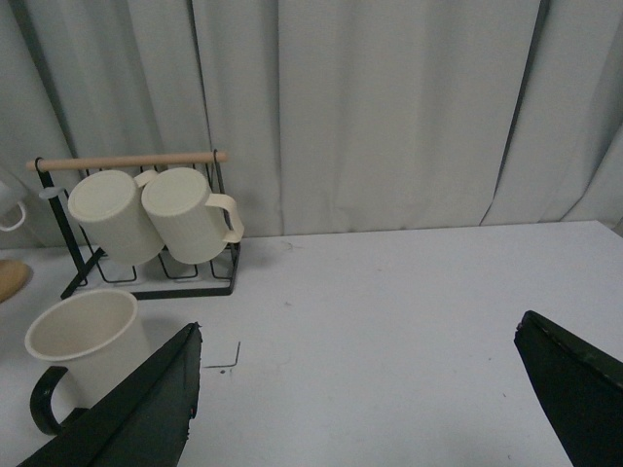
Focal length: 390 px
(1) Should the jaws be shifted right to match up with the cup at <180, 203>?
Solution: No.
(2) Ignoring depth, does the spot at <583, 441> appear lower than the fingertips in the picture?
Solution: Yes.
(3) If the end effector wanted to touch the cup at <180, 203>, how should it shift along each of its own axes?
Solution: 0.154 m left; 0.111 m down; 0.312 m forward.
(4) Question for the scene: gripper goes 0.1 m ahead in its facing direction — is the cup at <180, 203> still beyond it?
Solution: Yes.
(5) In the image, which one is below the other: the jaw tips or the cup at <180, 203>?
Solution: The jaw tips.
